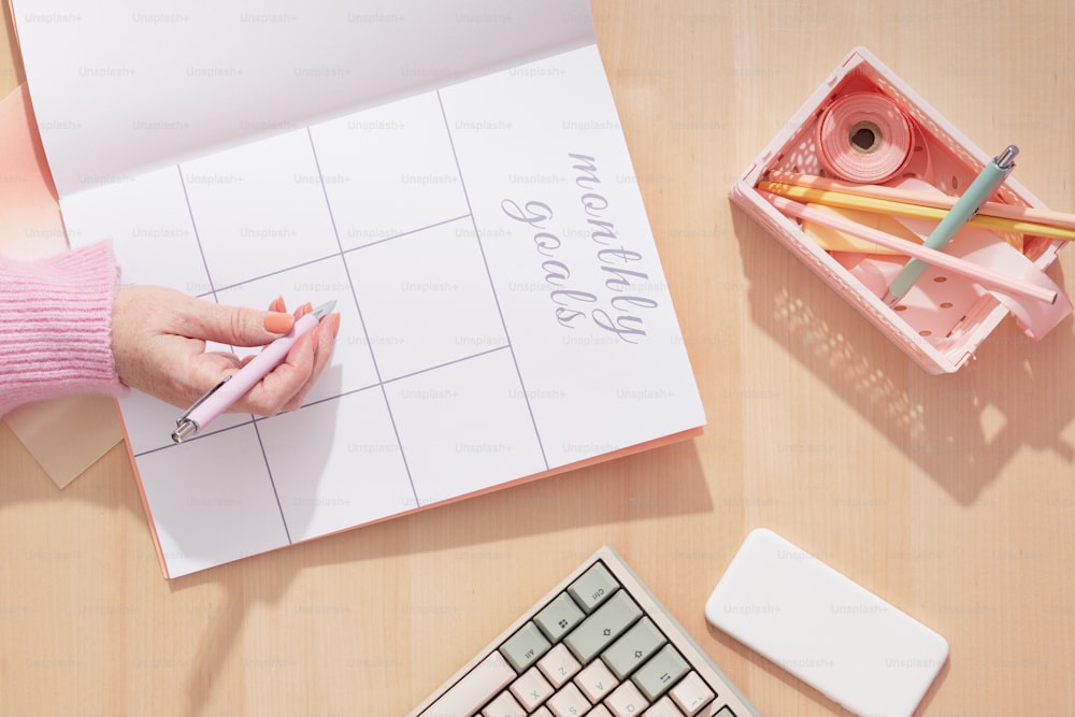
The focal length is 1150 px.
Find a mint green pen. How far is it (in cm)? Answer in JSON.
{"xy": [956, 219], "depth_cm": 58.3}
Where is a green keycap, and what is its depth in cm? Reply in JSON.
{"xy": [602, 627], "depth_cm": 60.1}
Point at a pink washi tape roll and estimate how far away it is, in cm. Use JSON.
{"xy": [864, 138], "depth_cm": 62.7}
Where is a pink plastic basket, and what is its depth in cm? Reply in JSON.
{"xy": [949, 173], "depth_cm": 62.4}
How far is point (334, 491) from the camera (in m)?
0.630
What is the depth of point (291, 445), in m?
0.632
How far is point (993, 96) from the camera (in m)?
0.639
